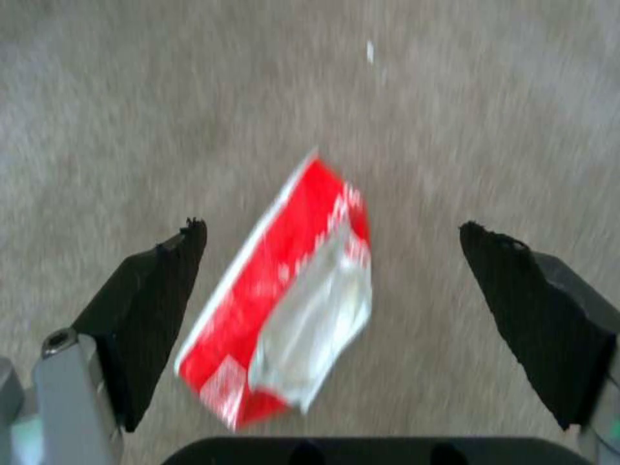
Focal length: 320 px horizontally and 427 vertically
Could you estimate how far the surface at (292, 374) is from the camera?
Roughly 206 mm from the viewpoint.
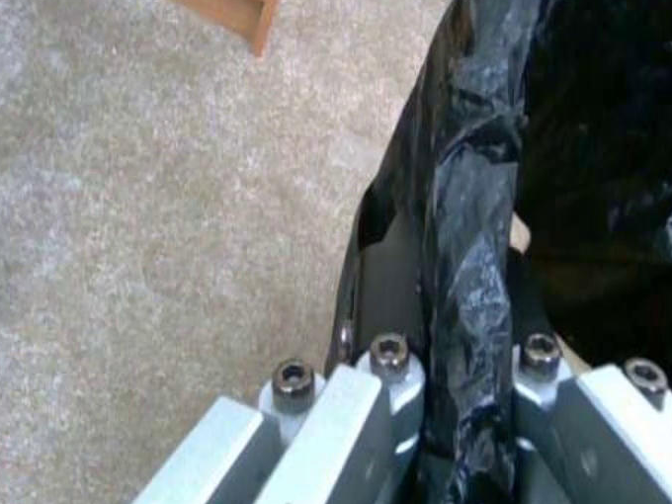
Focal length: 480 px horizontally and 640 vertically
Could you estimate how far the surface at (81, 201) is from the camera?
Roughly 413 mm from the viewpoint.
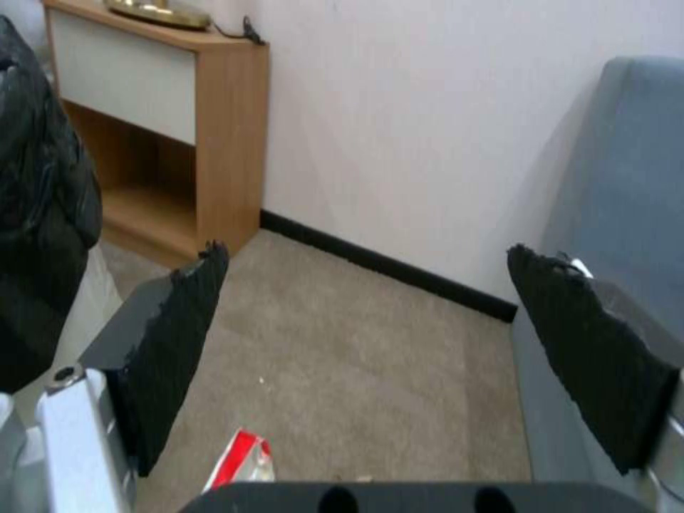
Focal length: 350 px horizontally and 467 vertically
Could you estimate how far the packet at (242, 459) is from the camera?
Roughly 560 mm from the viewpoint.
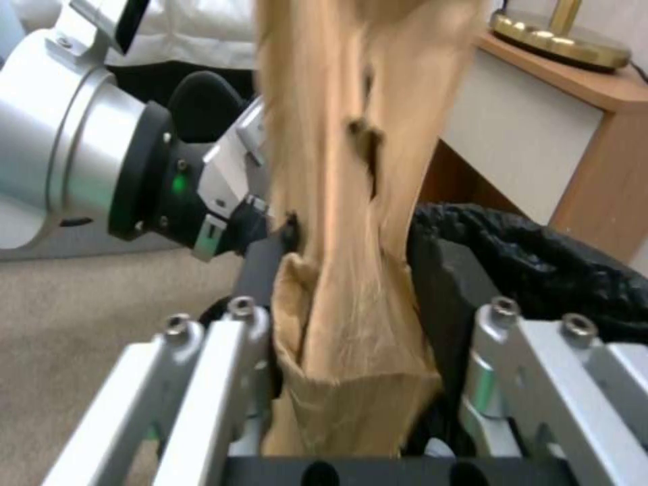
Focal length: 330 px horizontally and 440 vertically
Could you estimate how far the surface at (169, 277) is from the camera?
Roughly 703 mm from the viewpoint.
